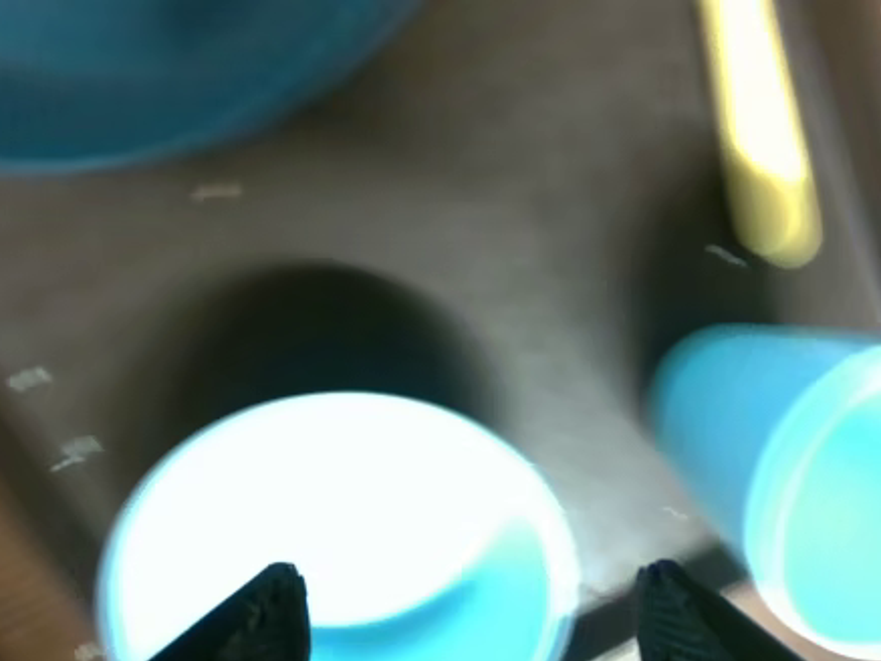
To drag the light blue bowl at (x=51, y=83) across to the small light blue cup at (x=867, y=452), does it go up or down in the image? Answer: down
Toward the light blue bowl at (x=51, y=83): must the small light blue cup at (x=867, y=452) shift left or right in the frame? Answer: left
Moving the gripper 30 centimeters ahead, are its fingertips carried past the light blue bowl at (x=51, y=83)? Write 1 for yes and 0 for no. Answer: 1
